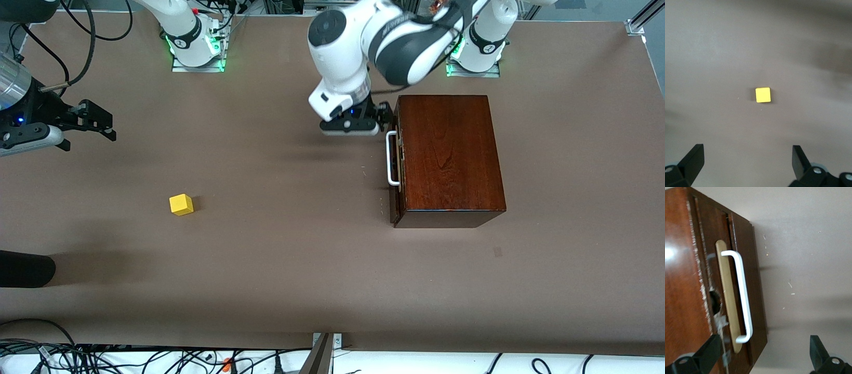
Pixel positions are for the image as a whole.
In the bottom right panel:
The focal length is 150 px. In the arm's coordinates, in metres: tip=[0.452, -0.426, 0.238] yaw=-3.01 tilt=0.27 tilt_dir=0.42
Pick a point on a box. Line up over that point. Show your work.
Box: pixel (671, 303)
Where the gripper would land: (795, 289)
Error right in the picture ≈ -0.166 m
Error up in the picture ≈ 0.018 m (as if seen from straight overhead; perspective puts the point's pixel below the landing spot)
Picture right, in the arm's axes = (cos(yaw), sin(yaw)) = (cos(-3.01), sin(-3.01)) = (-0.991, -0.131)
Picture up, in the arm's axes = (-sin(yaw), cos(yaw)) = (0.131, -0.991)
Move = error right × picture right + error up × picture up = -0.166 × (-0.991, -0.131) + 0.018 × (0.131, -0.991) = (0.167, 0.004) m
Target = tip + move = (0.452, -0.426) + (0.167, 0.004) = (0.619, -0.422) m
Length of the move = √(0.167² + 0.004²) = 0.167 m
Lined up to begin with (within 0.02 m)? 0.167 ≥ 0.02, so no
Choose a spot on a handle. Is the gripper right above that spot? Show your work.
Handle: pixel (742, 294)
Where the gripper would land: (795, 289)
Error right in the picture ≈ -0.069 m
Error up in the picture ≈ 0.023 m (as if seen from straight overhead; perspective puts the point's pixel below the landing spot)
Picture right, in the arm's axes = (cos(yaw), sin(yaw)) = (cos(-3.01), sin(-3.01)) = (-0.991, -0.131)
Picture up, in the arm's axes = (-sin(yaw), cos(yaw)) = (0.131, -0.991)
Move = error right × picture right + error up × picture up = -0.069 × (-0.991, -0.131) + 0.023 × (0.131, -0.991) = (0.071, -0.014) m
Target = tip + move = (0.452, -0.426) + (0.071, -0.014) = (0.523, -0.440) m
Length of the move = √(0.071² + (-0.014)²) = 0.072 m
Lined up (within 0.02 m)? 0.072 ≥ 0.02, so no
